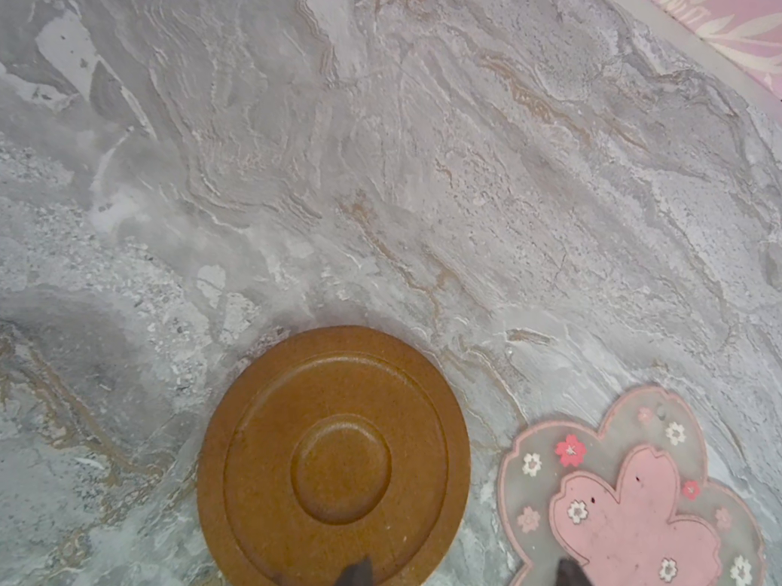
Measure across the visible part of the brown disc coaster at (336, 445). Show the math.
Real size ≈ 10.8 cm
Edge pixels: (198, 493), (469, 451)
Size in pixels = √((469 − 198)² + (493 − 451)²) = 274 px
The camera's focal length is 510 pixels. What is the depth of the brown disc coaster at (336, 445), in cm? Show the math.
Depth = focal length × real size ÷ size in pixels = 510 × 10.8 ÷ 274 = 20.1 cm
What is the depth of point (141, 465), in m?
0.20
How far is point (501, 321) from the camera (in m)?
0.25
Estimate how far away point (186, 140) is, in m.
0.22
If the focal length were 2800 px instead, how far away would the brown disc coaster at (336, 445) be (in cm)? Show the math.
Depth = focal length × real size ÷ size in pixels = 2800 × 10.8 ÷ 274 = 110.4 cm
